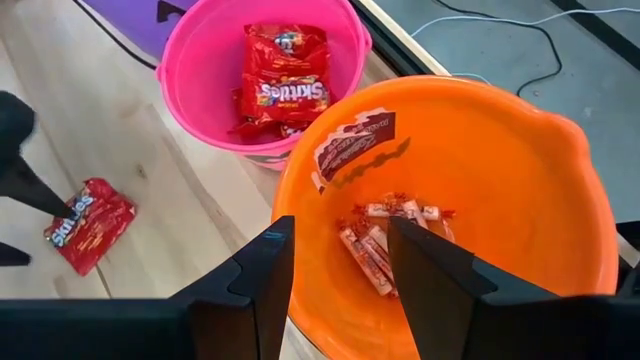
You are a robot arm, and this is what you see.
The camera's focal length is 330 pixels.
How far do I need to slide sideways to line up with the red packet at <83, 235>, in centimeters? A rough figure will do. 25 cm left
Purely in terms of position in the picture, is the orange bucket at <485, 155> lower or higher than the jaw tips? higher
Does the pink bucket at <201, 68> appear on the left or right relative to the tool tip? left
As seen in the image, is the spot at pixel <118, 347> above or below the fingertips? below
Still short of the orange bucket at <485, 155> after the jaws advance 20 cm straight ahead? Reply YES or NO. NO
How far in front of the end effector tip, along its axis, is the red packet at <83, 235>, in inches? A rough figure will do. roughly 7 in
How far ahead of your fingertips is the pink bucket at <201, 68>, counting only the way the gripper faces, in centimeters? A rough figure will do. roughly 19 cm
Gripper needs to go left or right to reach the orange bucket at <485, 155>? right
